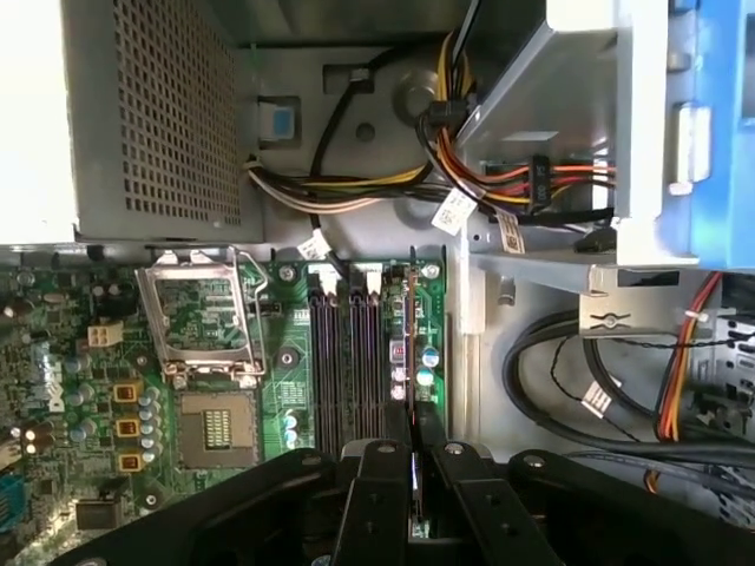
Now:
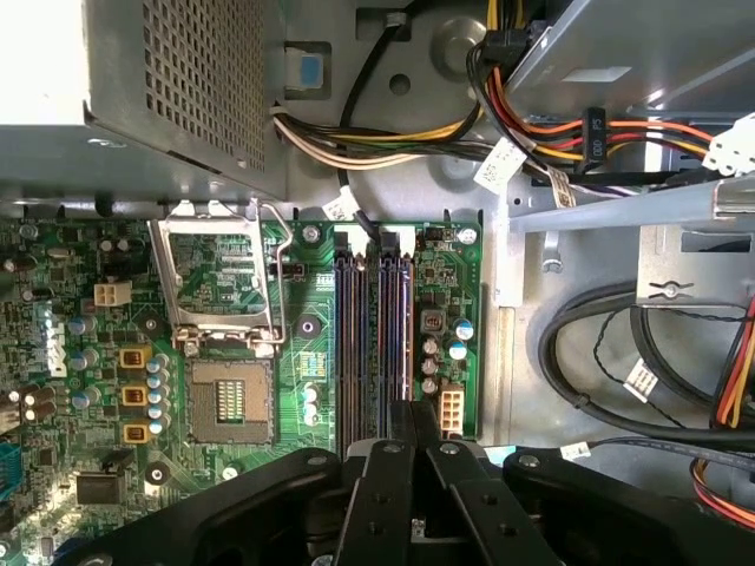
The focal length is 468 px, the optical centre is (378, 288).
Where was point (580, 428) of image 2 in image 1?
[544, 444]
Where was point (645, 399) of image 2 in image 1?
[602, 415]
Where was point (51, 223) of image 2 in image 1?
[46, 270]
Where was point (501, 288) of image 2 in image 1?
[465, 317]
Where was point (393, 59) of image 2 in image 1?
[358, 110]
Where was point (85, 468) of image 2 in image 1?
[83, 496]
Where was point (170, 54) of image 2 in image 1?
[146, 156]
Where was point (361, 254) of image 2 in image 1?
[332, 292]
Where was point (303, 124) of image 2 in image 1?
[276, 175]
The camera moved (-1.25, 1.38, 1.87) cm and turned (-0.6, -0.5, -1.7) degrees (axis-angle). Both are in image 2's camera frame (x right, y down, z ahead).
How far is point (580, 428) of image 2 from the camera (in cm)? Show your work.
Match in image 1: (544, 444)
Lens distortion: small
With the camera's turn undone = (544, 444) rotated by (0.6, 0.5, 1.7) degrees = (543, 444)
Shift in x = 543 - 580 = -37 px
Pixels from centre = 543 - 378 = 165 px
Depth = (focal length · move right - pixels from centre · move ahead) / shift = (468 · (-1.25) - 165 · 1.87) / (-37) = (-585 - 308.55) / (-37) = -893.55 / (-37) = 24.1 cm
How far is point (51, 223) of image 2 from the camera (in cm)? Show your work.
Match in image 1: (46, 270)
Lens distortion: small
With the camera's turn undone = (46, 270) rotated by (0.6, 0.5, 1.7) degrees = (53, 255)
Shift in y = 255 - 223 = 32 px
Pixels from centre = 255 - 288 = -33 px
Depth = (focal length · move down - pixels from centre · move ahead) / shift = (468 · 1.38 - (-33) · 1.87) / 32 = (645.84 - (-61.71)) / 32 = 707.55 / 32 = 22.1 cm
